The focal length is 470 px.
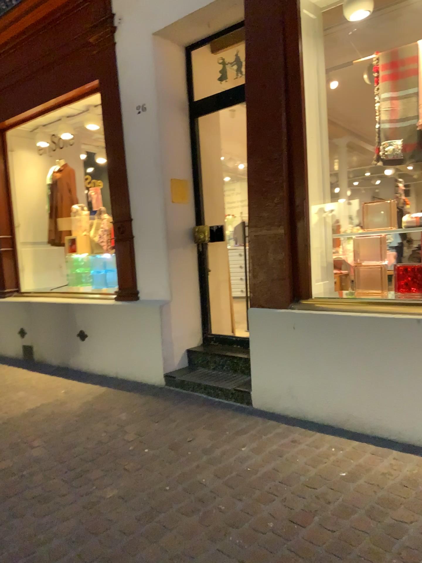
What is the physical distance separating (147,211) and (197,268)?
0.71m

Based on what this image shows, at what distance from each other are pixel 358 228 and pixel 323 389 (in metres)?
1.05

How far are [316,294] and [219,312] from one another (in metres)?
1.47

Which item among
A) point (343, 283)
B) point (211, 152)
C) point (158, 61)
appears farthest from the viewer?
point (211, 152)

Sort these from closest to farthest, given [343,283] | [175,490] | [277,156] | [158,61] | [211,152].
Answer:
[175,490] < [277,156] < [343,283] < [158,61] < [211,152]

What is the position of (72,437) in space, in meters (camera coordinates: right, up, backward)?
(-0.87, -1.03, -2.96)

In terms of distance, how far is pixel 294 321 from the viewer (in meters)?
2.99

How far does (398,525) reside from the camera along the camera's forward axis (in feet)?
6.14

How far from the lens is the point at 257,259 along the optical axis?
3098 millimetres

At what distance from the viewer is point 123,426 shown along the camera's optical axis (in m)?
3.07

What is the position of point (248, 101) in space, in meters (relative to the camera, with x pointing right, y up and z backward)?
(0.26, 1.17, -3.14)

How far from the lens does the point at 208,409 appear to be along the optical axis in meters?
3.25

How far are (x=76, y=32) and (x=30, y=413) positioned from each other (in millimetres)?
3497

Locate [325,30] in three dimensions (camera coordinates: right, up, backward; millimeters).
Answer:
(945, 2005, -3830)

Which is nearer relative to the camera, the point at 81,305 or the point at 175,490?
the point at 175,490

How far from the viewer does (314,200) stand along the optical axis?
10.2 ft

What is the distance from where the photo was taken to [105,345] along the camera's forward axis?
172 inches

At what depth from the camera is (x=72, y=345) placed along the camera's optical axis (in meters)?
4.72

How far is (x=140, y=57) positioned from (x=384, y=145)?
219 centimetres

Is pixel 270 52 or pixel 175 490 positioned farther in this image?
pixel 270 52

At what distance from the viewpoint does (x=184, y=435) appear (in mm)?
2859

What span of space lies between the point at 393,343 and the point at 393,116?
4.55 ft

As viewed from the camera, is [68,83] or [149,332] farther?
[68,83]
